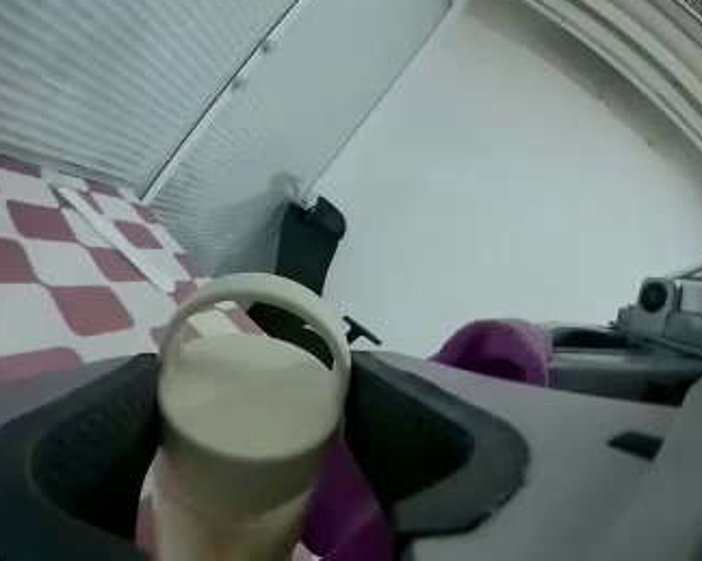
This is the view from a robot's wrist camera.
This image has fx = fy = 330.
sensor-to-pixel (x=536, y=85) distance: 1.745 m
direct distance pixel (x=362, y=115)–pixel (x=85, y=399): 1.723 m
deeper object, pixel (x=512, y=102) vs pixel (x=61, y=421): pixel (x=512, y=102)
